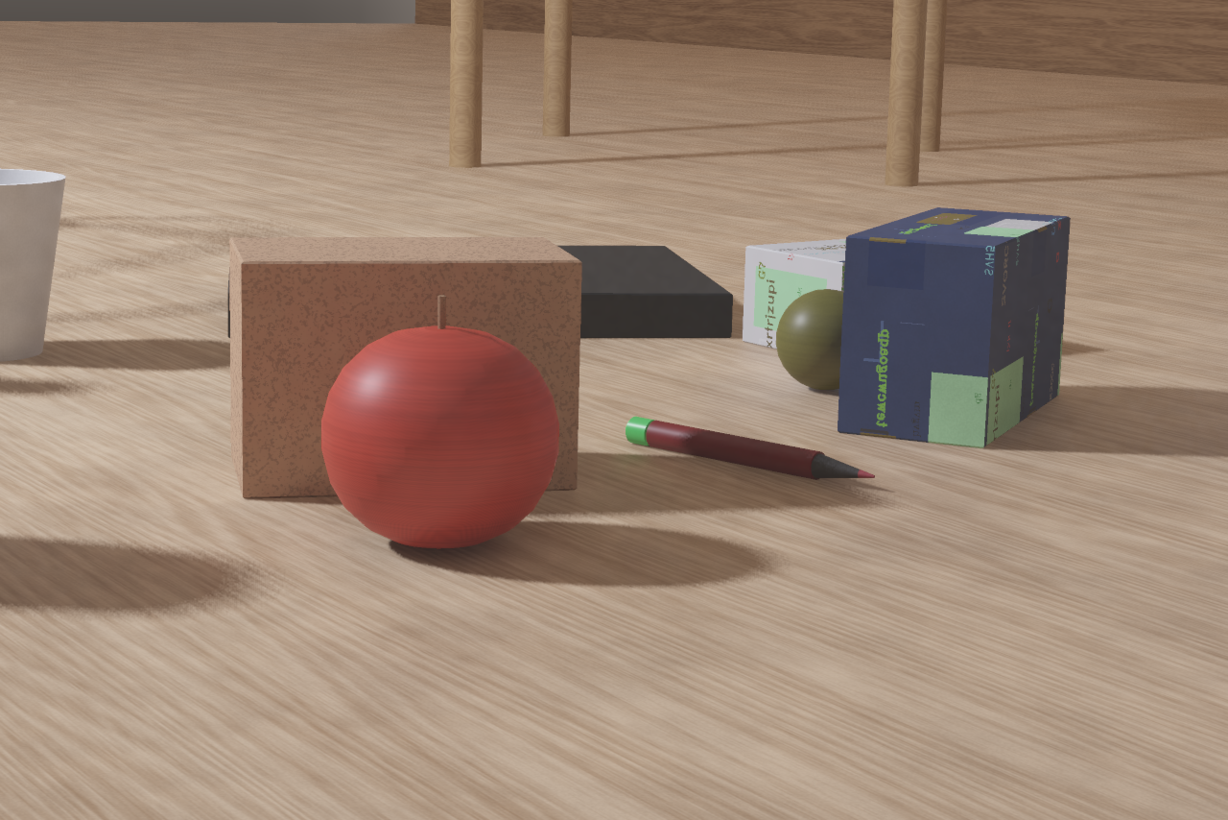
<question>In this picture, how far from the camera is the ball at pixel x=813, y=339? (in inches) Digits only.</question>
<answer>38.3</answer>
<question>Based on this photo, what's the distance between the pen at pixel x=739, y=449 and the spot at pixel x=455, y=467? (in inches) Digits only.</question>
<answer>7.2</answer>
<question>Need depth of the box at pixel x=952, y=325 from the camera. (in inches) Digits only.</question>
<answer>34.6</answer>
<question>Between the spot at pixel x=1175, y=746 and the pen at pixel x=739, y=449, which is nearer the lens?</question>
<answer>spot at pixel x=1175, y=746</answer>
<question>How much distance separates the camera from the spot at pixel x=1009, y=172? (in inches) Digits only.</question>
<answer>81.9</answer>
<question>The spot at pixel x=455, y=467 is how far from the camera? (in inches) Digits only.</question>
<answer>26.7</answer>
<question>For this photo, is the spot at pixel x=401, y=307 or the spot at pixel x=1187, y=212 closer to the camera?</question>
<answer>spot at pixel x=401, y=307</answer>
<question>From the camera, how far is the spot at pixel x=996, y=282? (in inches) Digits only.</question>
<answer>34.4</answer>
